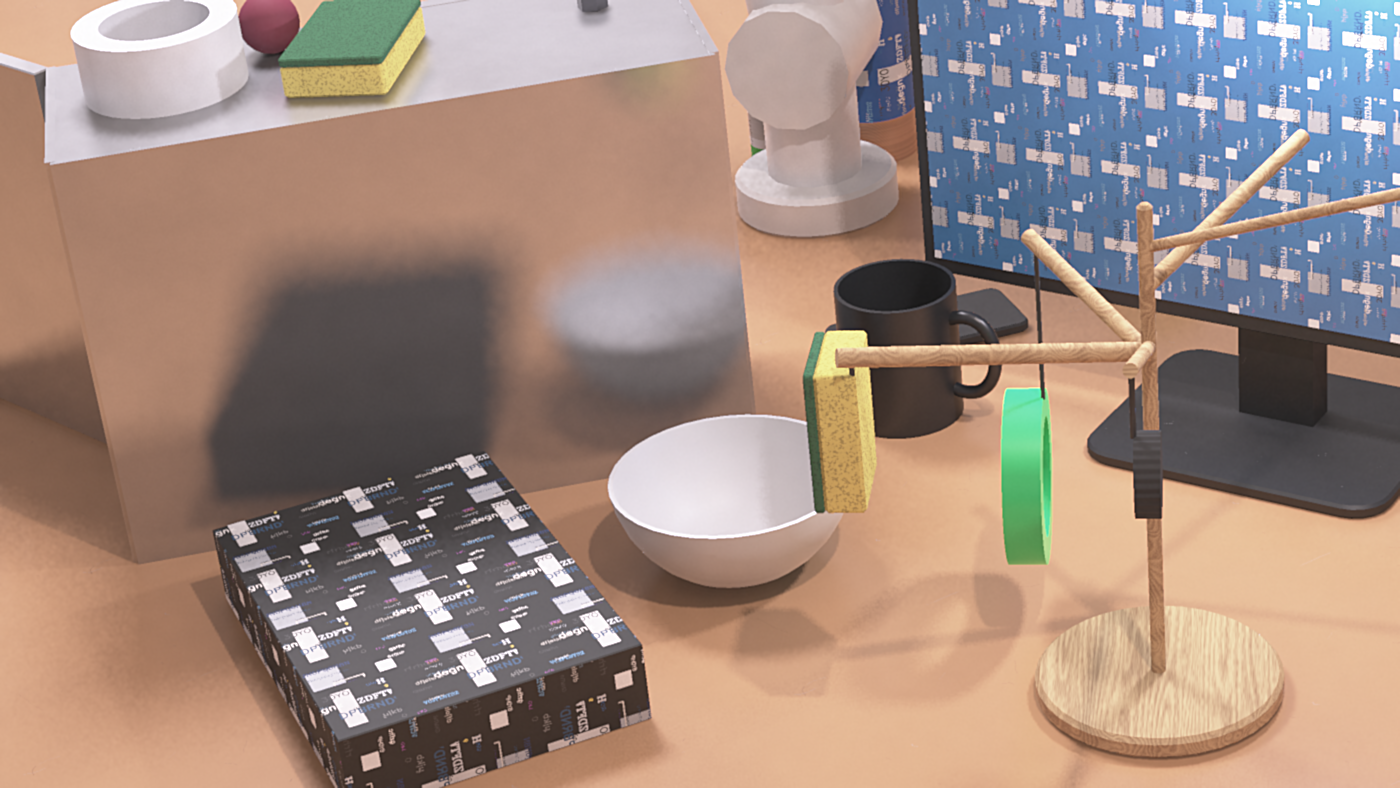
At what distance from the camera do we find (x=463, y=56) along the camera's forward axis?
197.2 cm

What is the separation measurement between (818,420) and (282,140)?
1.507 feet

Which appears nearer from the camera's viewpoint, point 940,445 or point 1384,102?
point 1384,102

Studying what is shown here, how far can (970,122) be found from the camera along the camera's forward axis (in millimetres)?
2036

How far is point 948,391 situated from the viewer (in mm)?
2062

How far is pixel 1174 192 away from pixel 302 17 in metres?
1.262

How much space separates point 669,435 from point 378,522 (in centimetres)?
20.7

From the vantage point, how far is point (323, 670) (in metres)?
1.769

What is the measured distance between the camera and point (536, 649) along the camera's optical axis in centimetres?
176.6

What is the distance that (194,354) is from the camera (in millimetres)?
1953

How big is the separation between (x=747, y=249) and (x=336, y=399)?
0.493 meters

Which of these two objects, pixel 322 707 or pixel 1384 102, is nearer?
pixel 322 707

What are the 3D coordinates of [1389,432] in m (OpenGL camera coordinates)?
(0.471, -0.026, -1.985)

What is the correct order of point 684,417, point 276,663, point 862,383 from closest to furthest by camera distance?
point 862,383
point 276,663
point 684,417

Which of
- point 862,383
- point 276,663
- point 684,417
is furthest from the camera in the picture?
point 684,417

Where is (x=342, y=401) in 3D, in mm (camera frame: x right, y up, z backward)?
(-245, -5, -1990)

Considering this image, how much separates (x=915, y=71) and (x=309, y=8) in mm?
1109

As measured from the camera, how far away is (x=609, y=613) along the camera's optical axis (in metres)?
1.794

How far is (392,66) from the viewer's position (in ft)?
6.345

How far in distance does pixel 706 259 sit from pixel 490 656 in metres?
0.366

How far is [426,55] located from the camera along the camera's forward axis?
198.1 cm

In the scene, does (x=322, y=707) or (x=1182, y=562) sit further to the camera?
(x=1182, y=562)

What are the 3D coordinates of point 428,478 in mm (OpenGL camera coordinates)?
(-184, -57, -1969)
